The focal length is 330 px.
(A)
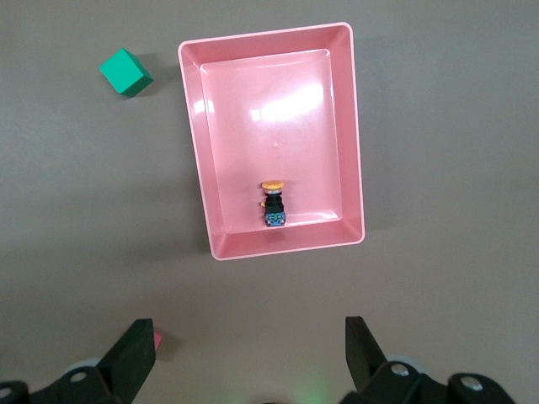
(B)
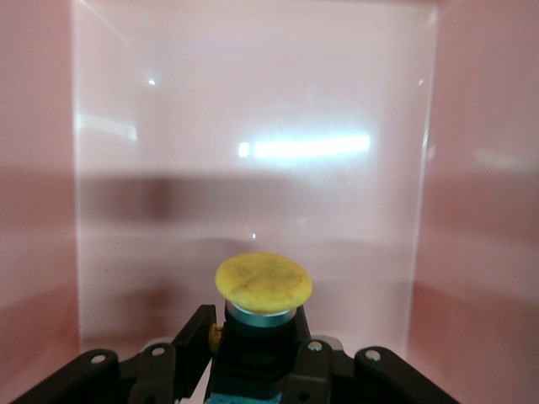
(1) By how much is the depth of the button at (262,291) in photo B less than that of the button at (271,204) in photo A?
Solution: 17.4 in.
